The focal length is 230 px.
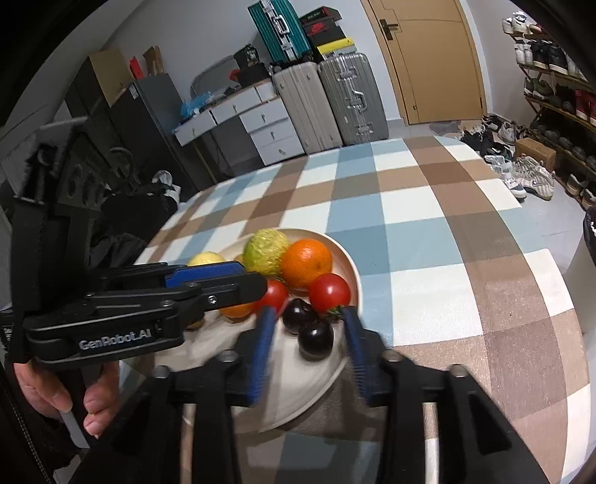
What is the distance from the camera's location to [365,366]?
2.99 inches

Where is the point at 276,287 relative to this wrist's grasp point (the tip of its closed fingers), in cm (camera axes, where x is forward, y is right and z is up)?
(4.6, -2.6, 1.3)

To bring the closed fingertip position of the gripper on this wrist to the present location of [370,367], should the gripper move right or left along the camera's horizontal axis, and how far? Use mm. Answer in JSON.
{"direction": "right", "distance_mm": 22}

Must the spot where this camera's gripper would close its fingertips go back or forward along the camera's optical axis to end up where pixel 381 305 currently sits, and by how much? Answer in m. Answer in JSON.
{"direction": "forward", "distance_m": 0.036}

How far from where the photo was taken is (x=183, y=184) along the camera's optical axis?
6.097 feet

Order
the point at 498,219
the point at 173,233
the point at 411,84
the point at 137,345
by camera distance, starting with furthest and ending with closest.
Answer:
the point at 411,84
the point at 173,233
the point at 498,219
the point at 137,345

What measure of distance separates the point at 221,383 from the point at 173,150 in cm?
221.6

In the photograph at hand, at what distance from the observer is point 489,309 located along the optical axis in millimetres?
125

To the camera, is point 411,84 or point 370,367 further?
point 411,84

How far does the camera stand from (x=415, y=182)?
26.4 cm

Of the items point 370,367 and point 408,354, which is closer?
point 370,367

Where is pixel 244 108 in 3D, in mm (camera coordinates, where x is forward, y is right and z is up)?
(1396, -485, 1110)

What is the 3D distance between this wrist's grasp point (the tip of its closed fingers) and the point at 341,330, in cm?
3.6

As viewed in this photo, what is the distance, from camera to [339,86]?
119.7 cm

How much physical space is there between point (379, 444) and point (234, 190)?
0.503m

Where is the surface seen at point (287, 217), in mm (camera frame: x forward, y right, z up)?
(304, -29, 54)

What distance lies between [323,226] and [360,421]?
0.669ft

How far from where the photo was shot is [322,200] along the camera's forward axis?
0.303 m

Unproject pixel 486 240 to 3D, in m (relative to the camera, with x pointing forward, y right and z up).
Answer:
(0.164, 0.164, 0.016)

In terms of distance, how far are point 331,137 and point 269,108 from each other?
0.506 meters

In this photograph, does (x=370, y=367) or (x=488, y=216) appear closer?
(x=370, y=367)

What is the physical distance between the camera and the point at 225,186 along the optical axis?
52.3cm

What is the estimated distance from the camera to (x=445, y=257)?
17.2 cm

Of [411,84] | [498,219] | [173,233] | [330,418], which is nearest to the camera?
[330,418]

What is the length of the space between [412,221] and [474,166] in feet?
0.542

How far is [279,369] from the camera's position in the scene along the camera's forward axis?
15.2cm

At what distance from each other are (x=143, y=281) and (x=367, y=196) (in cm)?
25.9
